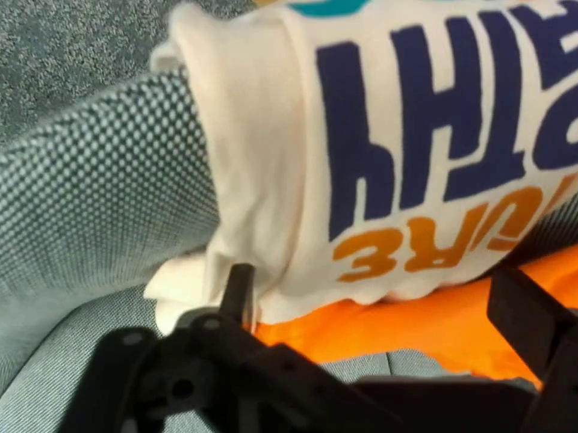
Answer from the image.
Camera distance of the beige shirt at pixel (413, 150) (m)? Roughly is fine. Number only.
0.12
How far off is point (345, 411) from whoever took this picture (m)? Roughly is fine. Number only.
0.08
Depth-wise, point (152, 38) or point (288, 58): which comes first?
point (288, 58)
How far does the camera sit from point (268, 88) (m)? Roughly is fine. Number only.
0.10
